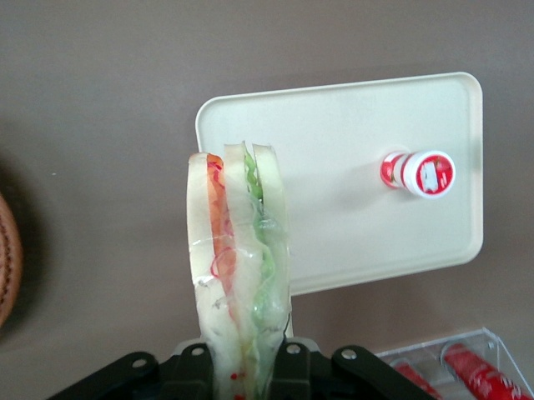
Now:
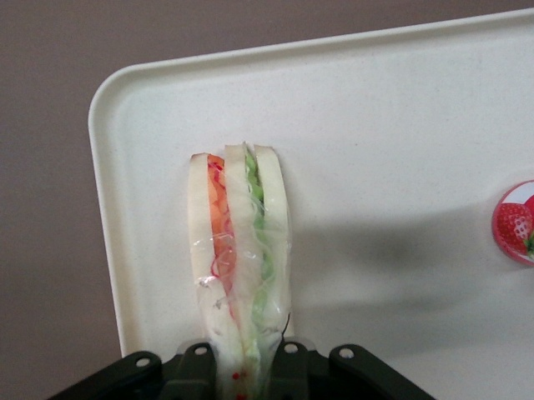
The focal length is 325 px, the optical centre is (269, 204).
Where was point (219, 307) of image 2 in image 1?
moved
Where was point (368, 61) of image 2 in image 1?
[328, 96]
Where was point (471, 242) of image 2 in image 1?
[371, 179]
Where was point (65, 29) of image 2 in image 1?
[176, 73]
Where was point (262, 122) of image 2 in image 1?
[280, 124]
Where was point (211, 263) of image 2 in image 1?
moved
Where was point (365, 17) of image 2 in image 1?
[327, 75]
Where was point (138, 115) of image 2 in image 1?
[218, 120]
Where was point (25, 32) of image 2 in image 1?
[153, 74]
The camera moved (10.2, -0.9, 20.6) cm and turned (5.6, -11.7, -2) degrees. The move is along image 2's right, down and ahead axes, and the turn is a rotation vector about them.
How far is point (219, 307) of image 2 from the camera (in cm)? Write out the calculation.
Same point in image 1: it moved, so can't triangulate
Estimated depth ≈ 12.3 cm
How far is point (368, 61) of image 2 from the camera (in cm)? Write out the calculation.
Same point in image 1: (328, 96)
Lens distortion: small
Corrected for the turn = (328, 96) rotated by (-5.6, 11.7, 2) degrees = (401, 128)
Shift in y = 128 − 61 = 67 px
Pixels from centre = 128 − 204 = -76 px
Depth = (focal length × move down − pixels from centre × move ahead) ÷ shift = (325 × (-0.9) − (-76) × 20.6) ÷ 67 = (-292.5 − (-1565.6)) ÷ 67 = 1273.1 ÷ 67 = 19.0 cm
